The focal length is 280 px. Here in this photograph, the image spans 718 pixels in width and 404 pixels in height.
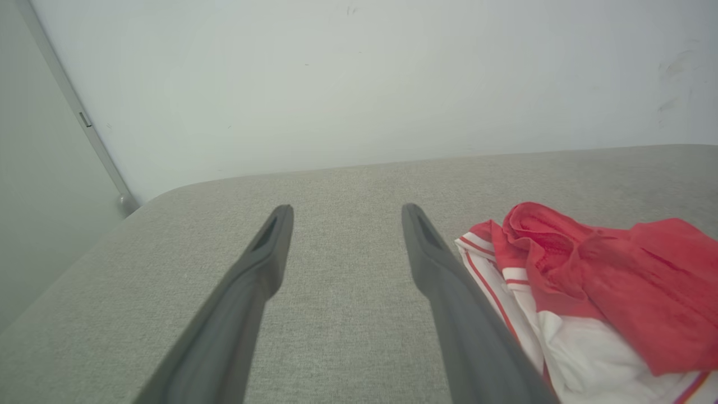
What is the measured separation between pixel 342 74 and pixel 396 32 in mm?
140

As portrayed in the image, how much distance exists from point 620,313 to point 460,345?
7.20 inches

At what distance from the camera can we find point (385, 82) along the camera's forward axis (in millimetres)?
607

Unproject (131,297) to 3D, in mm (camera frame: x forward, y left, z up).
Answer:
(264, 227, -105)

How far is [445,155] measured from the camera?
690 mm

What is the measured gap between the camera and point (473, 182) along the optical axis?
1.275 ft

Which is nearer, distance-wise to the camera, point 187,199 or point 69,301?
point 69,301

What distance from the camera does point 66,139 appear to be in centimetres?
58.8

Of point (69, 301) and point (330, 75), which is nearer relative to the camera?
point (69, 301)

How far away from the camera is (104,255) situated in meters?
0.337

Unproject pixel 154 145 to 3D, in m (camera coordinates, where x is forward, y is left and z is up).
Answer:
(0.686, 0.522, 0.120)

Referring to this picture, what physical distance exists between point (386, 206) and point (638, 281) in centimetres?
23.7

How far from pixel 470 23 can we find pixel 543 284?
563 mm

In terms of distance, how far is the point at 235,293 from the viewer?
7.0 centimetres

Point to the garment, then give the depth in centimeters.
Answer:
(606, 292), 17.2 centimeters

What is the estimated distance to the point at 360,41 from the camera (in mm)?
568

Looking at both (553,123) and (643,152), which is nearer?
(643,152)

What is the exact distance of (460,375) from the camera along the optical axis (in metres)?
0.057

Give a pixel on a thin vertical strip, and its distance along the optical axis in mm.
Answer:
[78, 118], 615 mm
